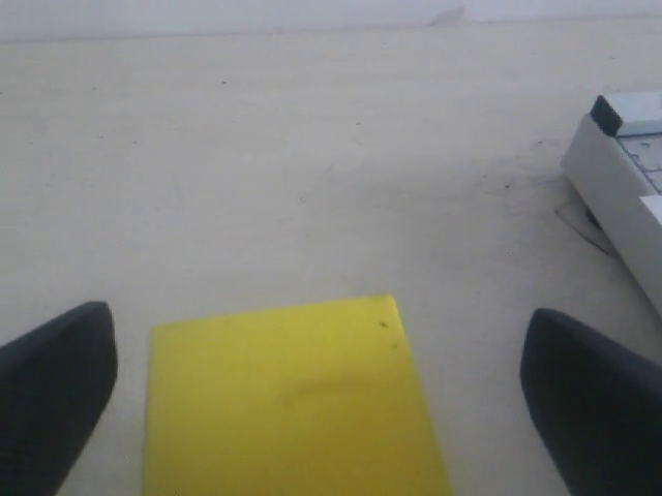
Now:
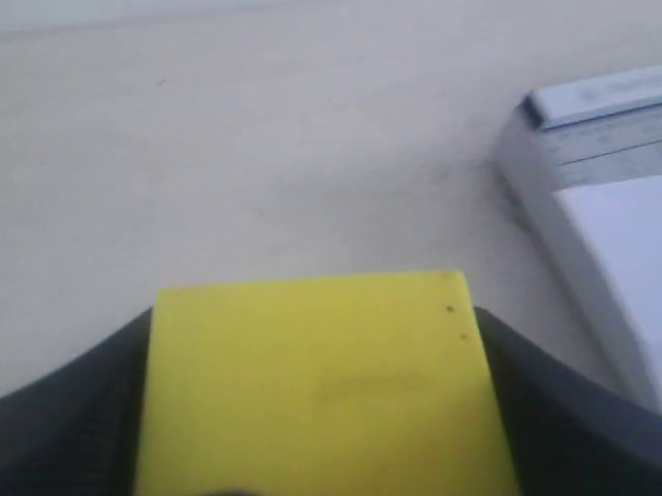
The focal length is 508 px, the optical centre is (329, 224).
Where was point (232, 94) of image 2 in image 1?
[296, 90]
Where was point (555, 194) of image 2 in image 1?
[641, 199]
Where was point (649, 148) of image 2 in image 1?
out of view
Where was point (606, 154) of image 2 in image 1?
out of view
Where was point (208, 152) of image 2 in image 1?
[263, 137]
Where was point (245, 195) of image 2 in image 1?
[292, 179]
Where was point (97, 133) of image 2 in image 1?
[162, 112]
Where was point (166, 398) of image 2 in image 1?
moved
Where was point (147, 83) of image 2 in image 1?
[218, 74]
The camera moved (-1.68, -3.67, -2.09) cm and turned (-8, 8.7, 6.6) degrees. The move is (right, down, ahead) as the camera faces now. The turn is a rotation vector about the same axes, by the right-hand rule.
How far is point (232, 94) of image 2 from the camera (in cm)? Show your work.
Match in image 1: (296, 90)
Lens distortion: small
Corrected for the turn = (296, 90) rotated by (8, -8.7, -6.6) degrees = (193, 16)
Shift in y = 16 - 94 = -78 px
Pixels from centre = 16 - 224 = -208 px
Depth = (focal length · move down - pixels from centre · move ahead) / shift = (508 · (-3.67) - (-208) · (-2.09)) / (-78) = (-1864.36 - 434.72) / (-78) = -2299.08 / (-78) = 29.5 cm
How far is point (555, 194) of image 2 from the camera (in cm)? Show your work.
Match in image 1: (641, 199)
Lens distortion: small
Corrected for the turn = (641, 199) rotated by (8, -8.7, -6.6) degrees = (540, 102)
Shift in y = 102 - 194 = -92 px
Pixels from centre = 102 - 224 = -122 px
Depth = (focal length · move down - pixels from centre · move ahead) / shift = (508 · (-3.67) - (-122) · (-2.09)) / (-92) = (-1864.36 - 254.98) / (-92) = -2119.34 / (-92) = 23.0 cm
